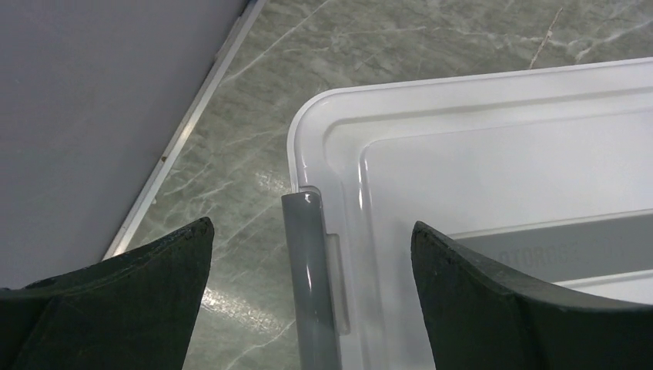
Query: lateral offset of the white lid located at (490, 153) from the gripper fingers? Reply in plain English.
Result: In the left-right direction, the white lid located at (490, 153) is displaced from the claw by 3.9 inches to the right.
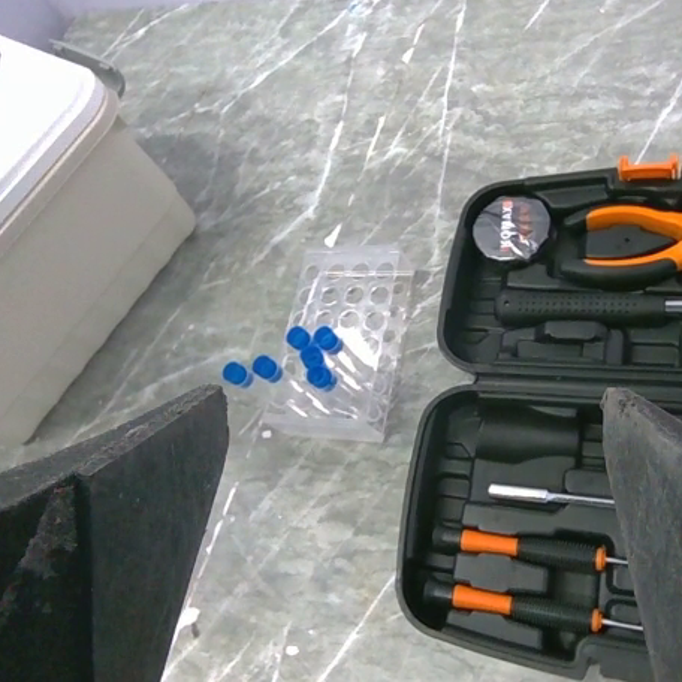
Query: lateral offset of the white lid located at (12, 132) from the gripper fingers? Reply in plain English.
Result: In the left-right direction, the white lid located at (12, 132) is displaced from the claw by 11.6 inches to the left.
